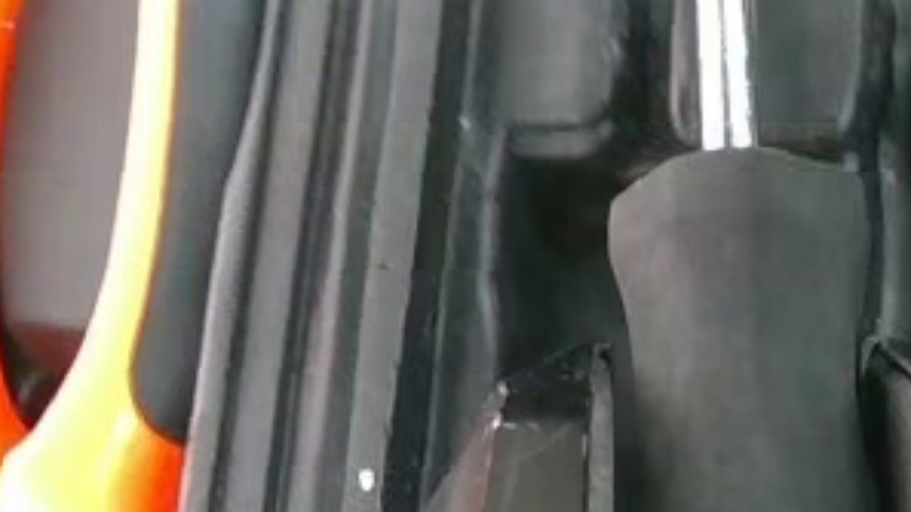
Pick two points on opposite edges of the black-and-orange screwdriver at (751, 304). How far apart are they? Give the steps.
Real size ~ 1.7 cm
Opposite edges: (627, 316), (862, 294)
Apparent size = sqrt((862 - 627)**2 + (316 - 294)**2) = 236 px
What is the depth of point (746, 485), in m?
0.080
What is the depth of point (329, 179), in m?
0.109
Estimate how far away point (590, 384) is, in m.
0.087
